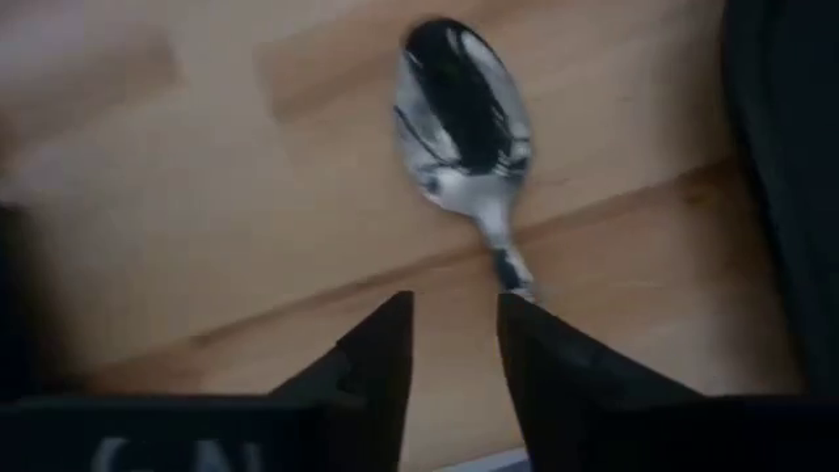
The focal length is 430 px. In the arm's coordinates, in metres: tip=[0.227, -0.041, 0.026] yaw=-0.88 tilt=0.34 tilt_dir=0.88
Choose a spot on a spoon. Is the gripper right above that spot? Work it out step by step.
Spoon: pixel (459, 110)
Going straight down, the gripper lands at: (458, 289)
Error right in the picture ≈ 0.000 m
Error up in the picture ≈ 0.057 m
Picture right, in the arm's axes = (cos(yaw), sin(yaw)) = (cos(-0.88), sin(-0.88)) = (0.637, -0.771)
Picture up, in the arm's axes = (-sin(yaw), cos(yaw)) = (0.771, 0.637)
Move = error right × picture right + error up × picture up = 0.000 × (0.637, -0.771) + 0.057 × (0.771, 0.637) = (0.044, 0.036) m
New position = tip + move = (0.227, -0.041) + (0.044, 0.036) = (0.271, -0.005) m
Length of the move = √(0.044² + 0.036²) = 0.057 m
Lined up (within 0.02 m)? 0.057 ≥ 0.02, so no
